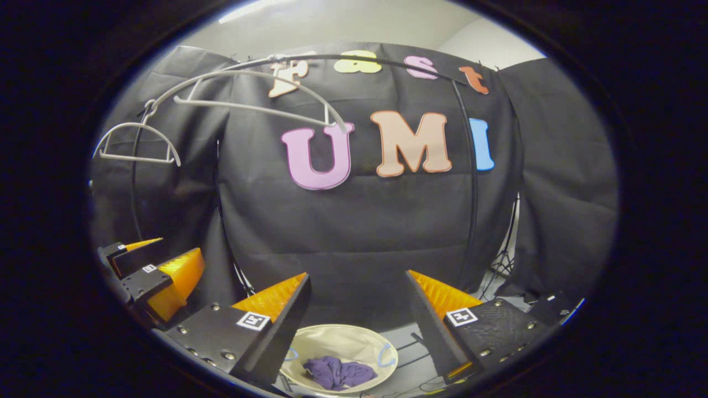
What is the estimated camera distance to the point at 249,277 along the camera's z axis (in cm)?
64.7

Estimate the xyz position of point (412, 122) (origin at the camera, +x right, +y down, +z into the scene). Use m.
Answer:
(0.245, -0.397, 0.659)

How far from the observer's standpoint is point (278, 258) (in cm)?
66.6

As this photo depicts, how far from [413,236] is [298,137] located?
0.684 m

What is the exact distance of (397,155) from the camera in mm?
676

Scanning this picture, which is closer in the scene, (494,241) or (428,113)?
(428,113)

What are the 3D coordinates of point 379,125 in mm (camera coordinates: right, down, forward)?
(95, -359, 649)

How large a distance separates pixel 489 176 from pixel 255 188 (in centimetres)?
110.3

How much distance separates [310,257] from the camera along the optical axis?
2.264ft

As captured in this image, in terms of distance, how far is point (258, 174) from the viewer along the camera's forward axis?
25.06 inches

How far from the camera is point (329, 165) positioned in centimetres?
67.5

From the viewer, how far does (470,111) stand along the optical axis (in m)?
0.666

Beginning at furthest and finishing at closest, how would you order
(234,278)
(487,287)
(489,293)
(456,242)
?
(489,293), (487,287), (456,242), (234,278)

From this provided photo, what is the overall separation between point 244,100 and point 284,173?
1.720ft

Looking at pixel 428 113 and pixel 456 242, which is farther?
pixel 456 242

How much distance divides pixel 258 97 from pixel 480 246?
1.489 m

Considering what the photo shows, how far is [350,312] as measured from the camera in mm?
754
